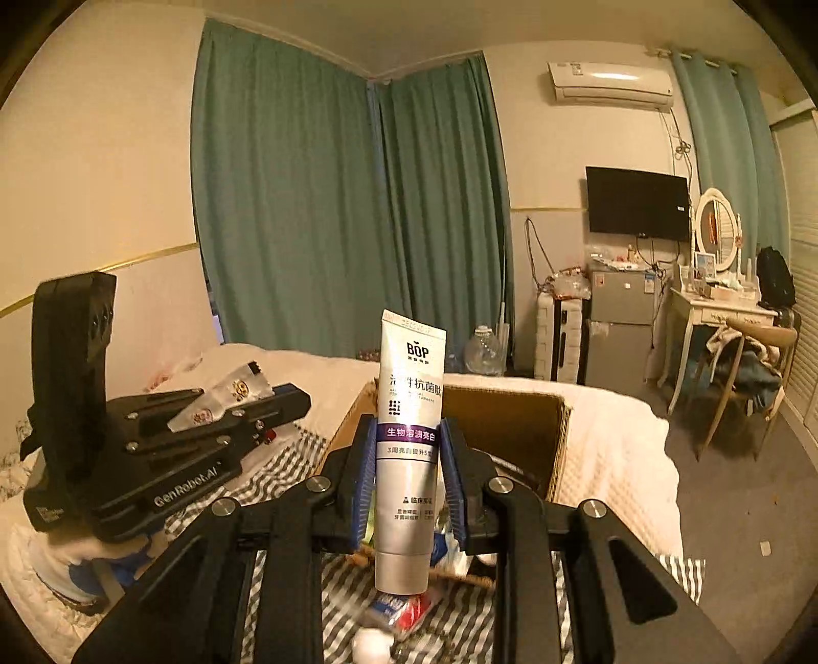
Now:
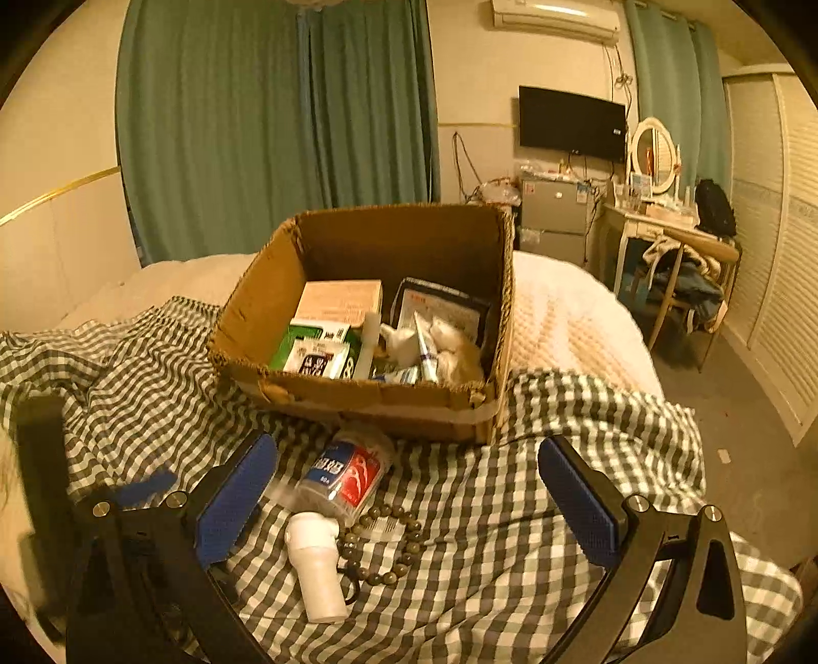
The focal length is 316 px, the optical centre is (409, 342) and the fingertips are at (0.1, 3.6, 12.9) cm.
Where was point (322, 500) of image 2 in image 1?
[383, 623]
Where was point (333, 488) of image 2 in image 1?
[393, 618]
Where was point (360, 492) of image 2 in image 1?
[412, 621]
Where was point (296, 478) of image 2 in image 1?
[364, 597]
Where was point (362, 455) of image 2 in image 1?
[419, 596]
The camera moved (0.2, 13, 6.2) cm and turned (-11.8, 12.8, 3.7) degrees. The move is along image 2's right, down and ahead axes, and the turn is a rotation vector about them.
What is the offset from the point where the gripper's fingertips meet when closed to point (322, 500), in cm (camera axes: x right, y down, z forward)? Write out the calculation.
Match in image 1: (383, 623)
Lens distortion: too large to triangulate
Estimated depth ≈ 23.0 cm
Right of the camera ≈ -7.2 cm
Down from the camera ≈ 13.1 cm
From the fingertips = (right, down, depth) − fingertips = (-7.2, 13.1, 23.0) − (0.1, 3.6, 12.9) = (-7.3, 9.5, 10.1) cm
Between the fingers? no
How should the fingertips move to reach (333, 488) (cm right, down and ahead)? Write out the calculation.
Match in image 1: (393, 618)
Lens distortion: too large to triangulate
Estimated depth ≈ 23.1 cm
Right of the camera ≈ -6.2 cm
Down from the camera ≈ 11.9 cm
From the fingertips = (right, down, depth) − fingertips = (-6.2, 11.9, 23.1) − (0.1, 3.6, 12.9) = (-6.3, 8.3, 10.2) cm
Between the fingers? no
